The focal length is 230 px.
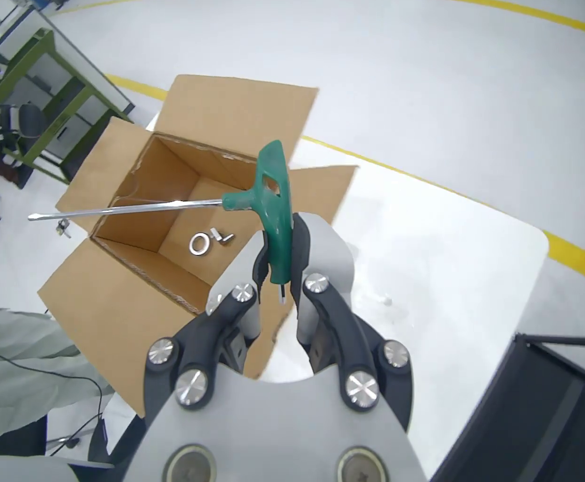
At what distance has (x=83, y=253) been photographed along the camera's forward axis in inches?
14.41

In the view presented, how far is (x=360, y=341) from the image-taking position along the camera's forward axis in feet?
0.226

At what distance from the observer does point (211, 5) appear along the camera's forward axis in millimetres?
1813

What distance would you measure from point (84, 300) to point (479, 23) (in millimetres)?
2200

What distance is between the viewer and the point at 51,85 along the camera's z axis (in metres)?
1.152

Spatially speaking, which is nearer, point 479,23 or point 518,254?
point 518,254

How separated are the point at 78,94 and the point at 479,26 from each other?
2.437m

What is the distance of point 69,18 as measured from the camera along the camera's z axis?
276.7 cm

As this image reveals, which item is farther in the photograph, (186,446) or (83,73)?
(83,73)

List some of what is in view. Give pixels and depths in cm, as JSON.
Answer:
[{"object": "green T-handle wrench", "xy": [274, 200], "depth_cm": 11.6}, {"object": "box", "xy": [110, 294], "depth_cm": 32.1}]

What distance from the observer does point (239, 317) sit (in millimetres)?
77

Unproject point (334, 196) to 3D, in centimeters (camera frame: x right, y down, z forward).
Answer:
(4.1, -4.5, 22.6)

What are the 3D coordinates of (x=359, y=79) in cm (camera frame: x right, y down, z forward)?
(38.7, -93.4, 122.7)

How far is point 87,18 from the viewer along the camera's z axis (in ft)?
8.391

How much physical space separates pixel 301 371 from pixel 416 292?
23.8cm

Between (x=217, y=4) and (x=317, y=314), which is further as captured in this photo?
(x=217, y=4)

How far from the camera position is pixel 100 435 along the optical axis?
48.4 cm

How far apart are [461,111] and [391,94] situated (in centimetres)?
36.5
